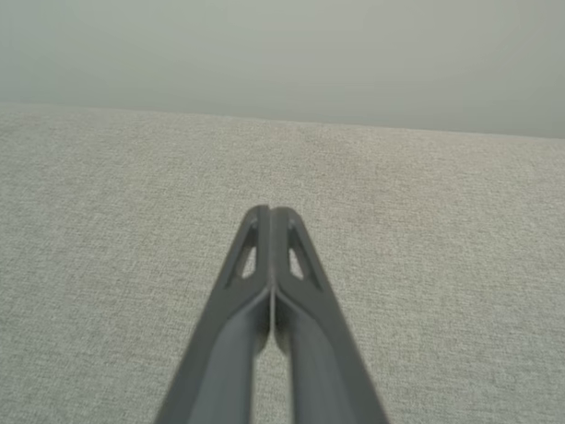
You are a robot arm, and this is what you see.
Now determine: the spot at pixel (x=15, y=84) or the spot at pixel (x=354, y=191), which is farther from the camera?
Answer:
The spot at pixel (x=15, y=84)
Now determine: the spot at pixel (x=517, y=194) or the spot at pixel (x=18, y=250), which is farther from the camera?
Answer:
The spot at pixel (x=517, y=194)
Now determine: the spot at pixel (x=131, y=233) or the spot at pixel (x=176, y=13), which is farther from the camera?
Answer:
The spot at pixel (x=176, y=13)
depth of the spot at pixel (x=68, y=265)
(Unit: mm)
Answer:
Approx. 272mm
